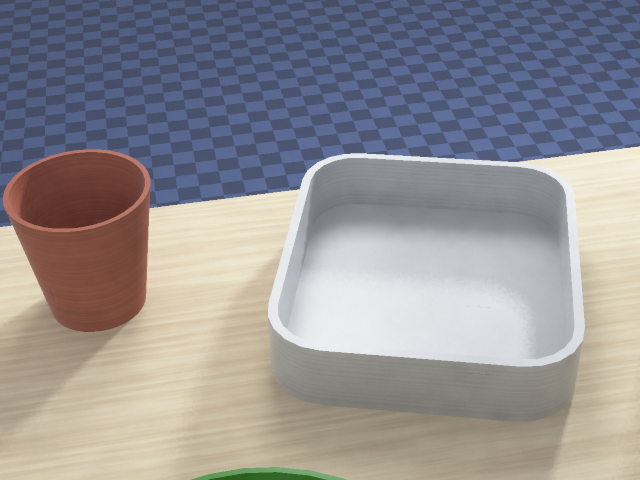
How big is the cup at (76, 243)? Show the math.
Actual span ≈ 10.6 cm
Endpoints: (76, 150), (76, 330)
Span in pixels = 330 - 150 = 180 px
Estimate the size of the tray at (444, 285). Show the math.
Actual span ≈ 16.8 cm
Endpoints: (277, 271), (582, 297)
Span in pixels = sqrt((582 - 277)^2 + (297 - 271)^2) = 306 px
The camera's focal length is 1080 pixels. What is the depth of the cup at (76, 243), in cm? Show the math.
Depth = focal length * actual span / span in pixels = 1080 * 10.6 / 180 = 63.6 cm
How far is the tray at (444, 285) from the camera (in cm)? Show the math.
Depth = focal length * actual span / span in pixels = 1080 * 16.8 / 306 = 59.3 cm
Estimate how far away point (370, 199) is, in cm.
72.0
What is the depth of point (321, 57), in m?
2.37
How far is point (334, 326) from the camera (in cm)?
62.7
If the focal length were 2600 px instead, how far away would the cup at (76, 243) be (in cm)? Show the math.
Depth = focal length * actual span / span in pixels = 2600 * 10.6 / 180 = 153.1 cm
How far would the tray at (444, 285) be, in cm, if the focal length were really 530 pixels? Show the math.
Depth = focal length * actual span / span in pixels = 530 * 16.8 / 306 = 29.1 cm
